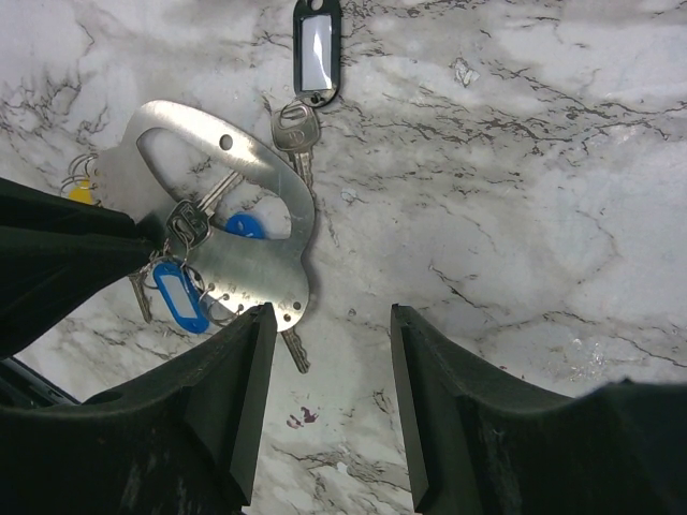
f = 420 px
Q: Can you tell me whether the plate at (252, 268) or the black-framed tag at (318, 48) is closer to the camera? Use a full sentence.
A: Of the black-framed tag at (318, 48) and the plate at (252, 268), the one nearer the lens is the black-framed tag.
